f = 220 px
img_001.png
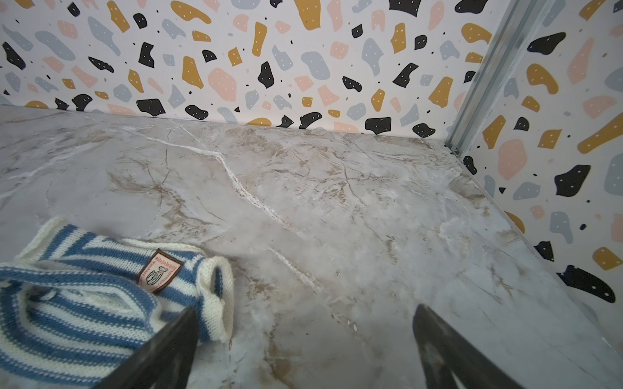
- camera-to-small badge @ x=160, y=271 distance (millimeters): 198
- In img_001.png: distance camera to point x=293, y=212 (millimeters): 272
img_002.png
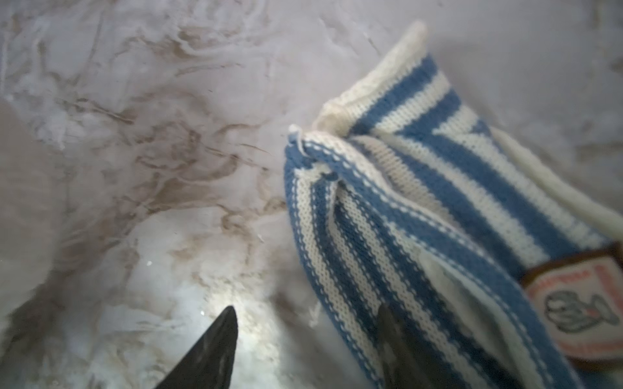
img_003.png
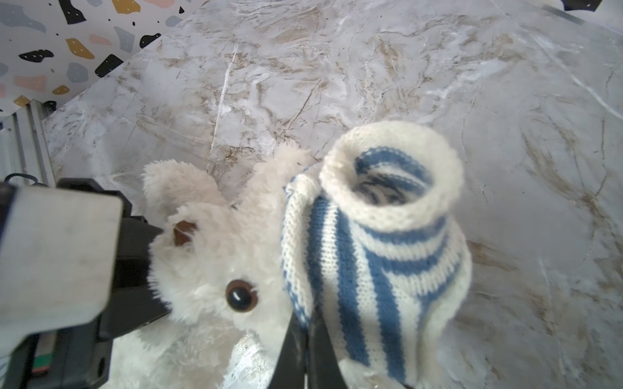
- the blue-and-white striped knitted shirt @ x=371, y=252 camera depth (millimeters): 83
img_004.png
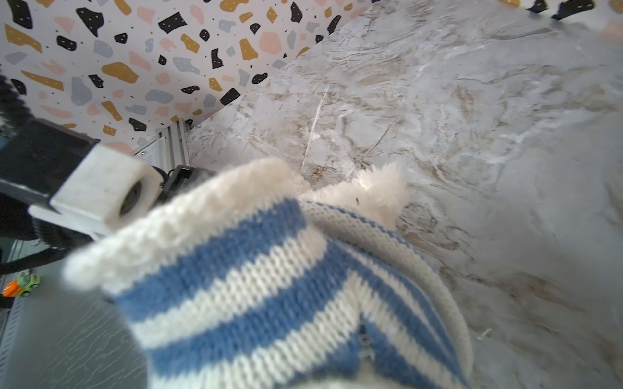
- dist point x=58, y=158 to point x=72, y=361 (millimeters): 514
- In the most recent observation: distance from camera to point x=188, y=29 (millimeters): 499
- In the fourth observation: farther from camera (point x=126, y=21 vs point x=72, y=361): point x=126, y=21
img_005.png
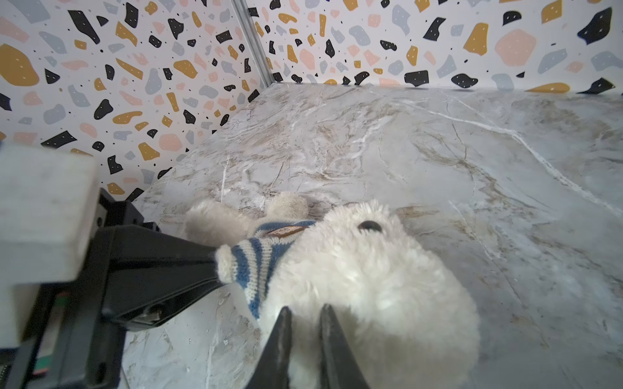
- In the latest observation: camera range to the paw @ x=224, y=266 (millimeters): 134
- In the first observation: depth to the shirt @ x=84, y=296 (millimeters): 183
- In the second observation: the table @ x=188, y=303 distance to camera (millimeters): 126
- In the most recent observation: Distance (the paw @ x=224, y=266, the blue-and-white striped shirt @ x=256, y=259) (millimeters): 19
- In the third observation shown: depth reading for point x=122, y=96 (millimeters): 393
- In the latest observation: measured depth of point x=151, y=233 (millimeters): 131
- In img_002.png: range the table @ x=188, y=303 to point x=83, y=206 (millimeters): 119
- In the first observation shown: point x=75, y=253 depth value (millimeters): 198
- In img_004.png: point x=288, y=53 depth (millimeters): 620
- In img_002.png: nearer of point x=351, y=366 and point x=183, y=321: point x=351, y=366
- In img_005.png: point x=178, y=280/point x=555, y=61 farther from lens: point x=555, y=61
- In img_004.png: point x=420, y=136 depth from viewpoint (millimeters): 359
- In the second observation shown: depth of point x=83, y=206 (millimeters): 166
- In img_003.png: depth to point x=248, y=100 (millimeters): 338
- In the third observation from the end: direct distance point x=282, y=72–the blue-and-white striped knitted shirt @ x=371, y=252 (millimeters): 334
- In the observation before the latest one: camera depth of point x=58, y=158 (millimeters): 93
